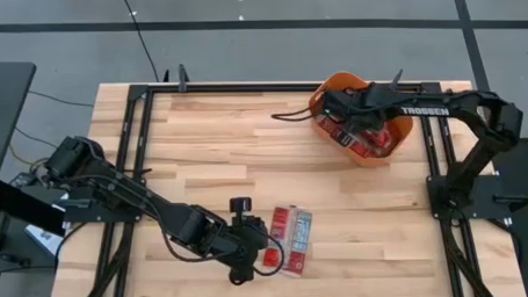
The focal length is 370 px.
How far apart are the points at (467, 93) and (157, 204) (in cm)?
60.9
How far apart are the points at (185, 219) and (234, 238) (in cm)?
9.9
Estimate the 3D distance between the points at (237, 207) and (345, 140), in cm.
33.6
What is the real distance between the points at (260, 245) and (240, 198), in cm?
12.0
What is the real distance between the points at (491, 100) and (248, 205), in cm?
53.7
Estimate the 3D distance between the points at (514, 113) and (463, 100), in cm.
9.9
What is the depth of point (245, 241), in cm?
68.5
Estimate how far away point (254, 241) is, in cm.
76.2
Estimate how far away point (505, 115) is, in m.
0.690
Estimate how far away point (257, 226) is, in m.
0.768
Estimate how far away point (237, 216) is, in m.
0.832
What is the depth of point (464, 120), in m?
0.700
